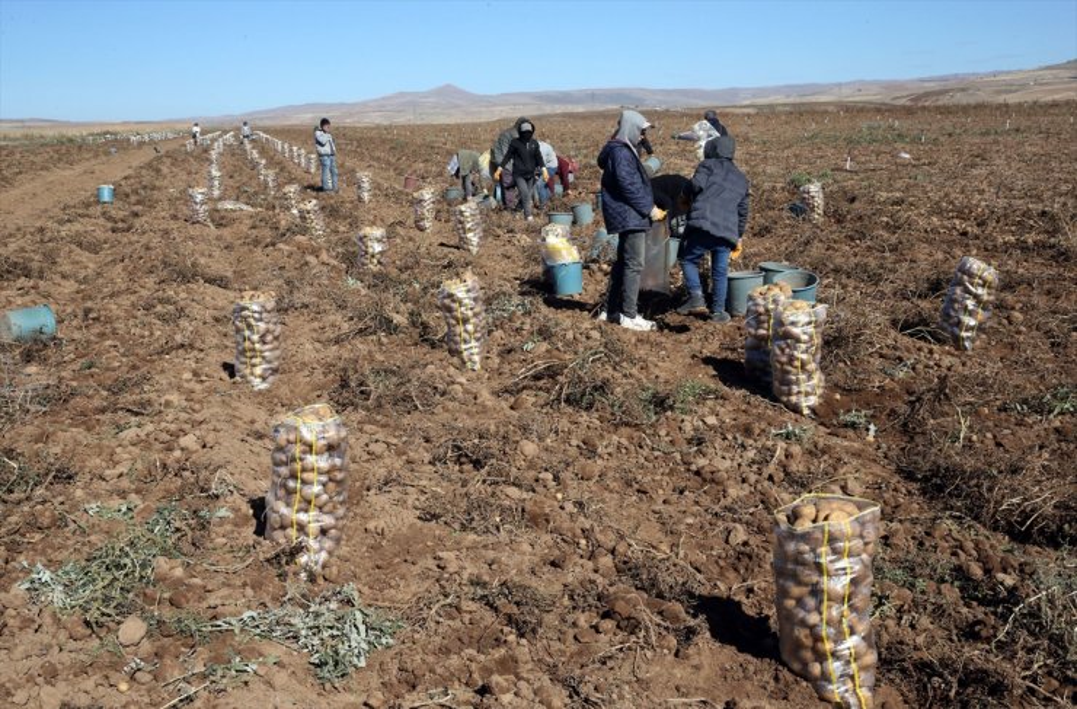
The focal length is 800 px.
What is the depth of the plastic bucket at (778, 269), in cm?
698.8
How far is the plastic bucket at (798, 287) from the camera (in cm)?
660.5
